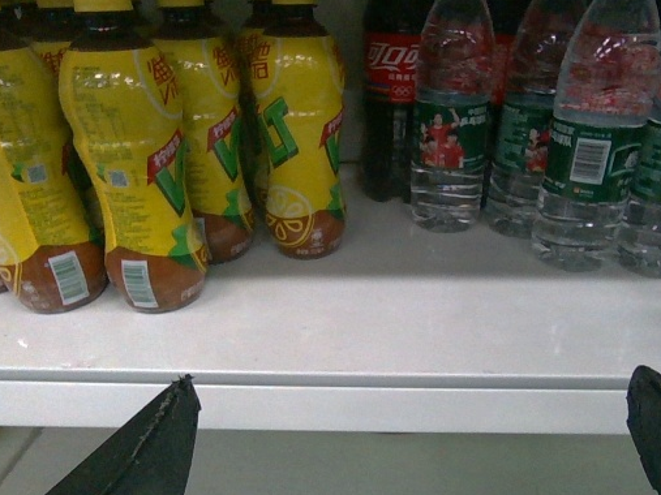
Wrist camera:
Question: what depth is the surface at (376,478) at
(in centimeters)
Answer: 53.9 cm

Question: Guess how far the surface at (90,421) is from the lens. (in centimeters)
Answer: 31.7 cm

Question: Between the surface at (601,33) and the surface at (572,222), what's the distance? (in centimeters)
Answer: 13.1 cm

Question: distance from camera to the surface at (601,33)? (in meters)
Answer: 0.345 m

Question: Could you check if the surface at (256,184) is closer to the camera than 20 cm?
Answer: no

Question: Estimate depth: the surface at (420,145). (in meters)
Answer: 0.454 m

